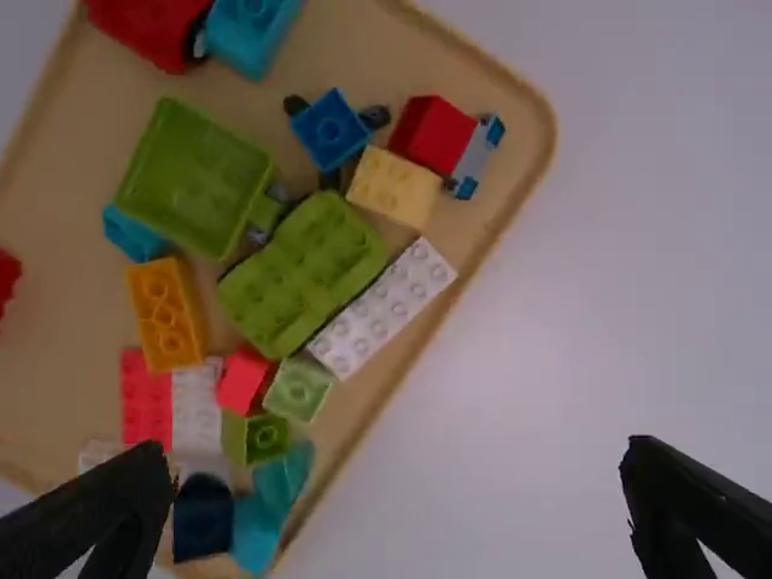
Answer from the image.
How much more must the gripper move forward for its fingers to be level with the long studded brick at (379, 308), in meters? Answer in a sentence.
The along-axis distance from the fingertips to the long studded brick at (379, 308) works out to 0.179 m.

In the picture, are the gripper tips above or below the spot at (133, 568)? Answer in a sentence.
In the picture, the gripper tips are above the spot at (133, 568).

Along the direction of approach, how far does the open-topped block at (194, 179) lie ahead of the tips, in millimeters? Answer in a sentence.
Along the tool axis, the open-topped block at (194, 179) sits beyond the tool tip by 174 mm.

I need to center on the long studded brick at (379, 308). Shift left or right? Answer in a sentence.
For alignment with the long studded brick at (379, 308), the direction of travel is left.

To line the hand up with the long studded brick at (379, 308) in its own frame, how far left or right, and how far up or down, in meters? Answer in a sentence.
The in-plane displacement from the gripper axis to the long studded brick at (379, 308) amounts to 0.011 m left and 0.059 m down.

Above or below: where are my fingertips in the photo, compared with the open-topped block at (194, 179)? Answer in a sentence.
The fingertips appear below the open-topped block at (194, 179) in the photo.

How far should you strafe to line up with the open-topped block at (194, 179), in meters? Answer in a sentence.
The off-center distance of the open-topped block at (194, 179) from the gripper centerline is 0.105 m left.

